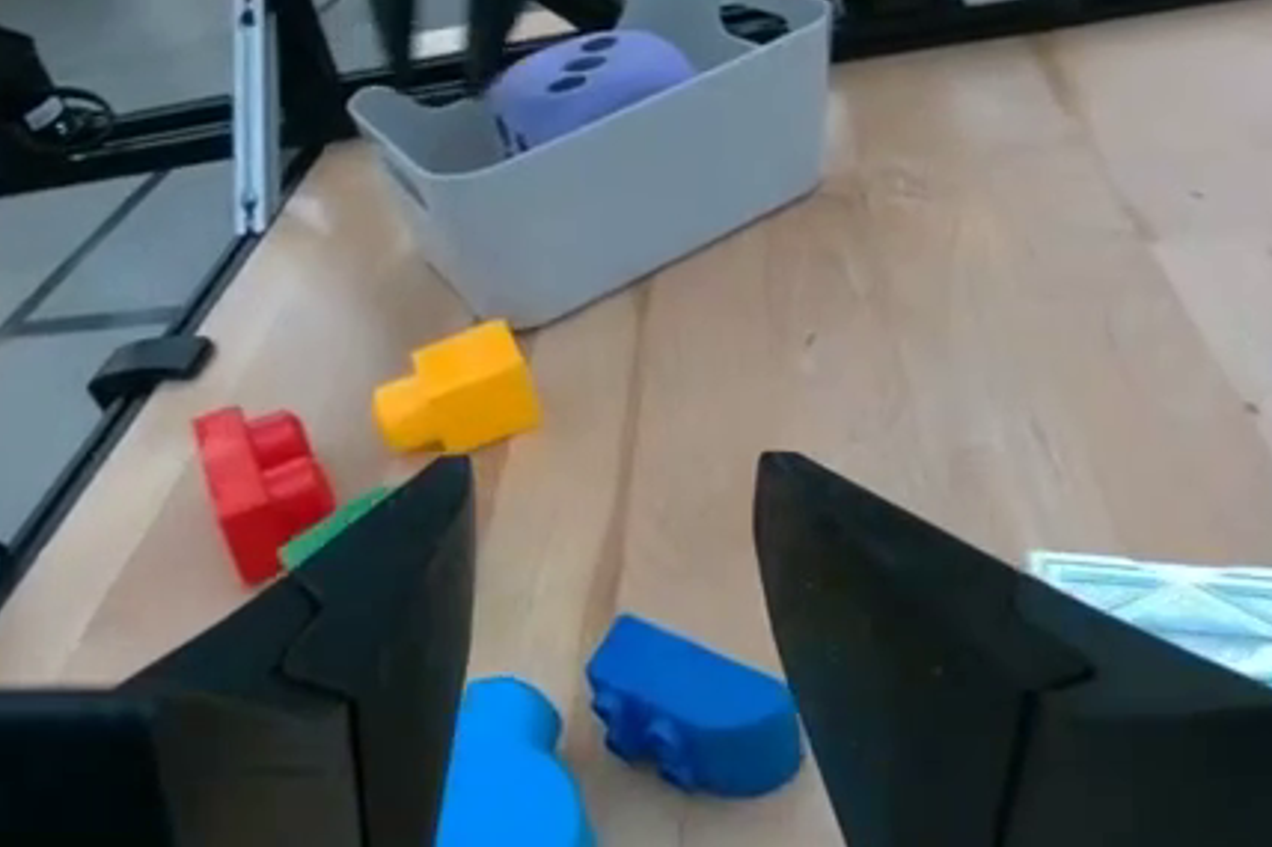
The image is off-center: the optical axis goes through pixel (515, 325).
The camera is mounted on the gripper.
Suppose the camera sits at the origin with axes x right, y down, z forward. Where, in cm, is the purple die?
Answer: (2.1, -10.1, 40.3)
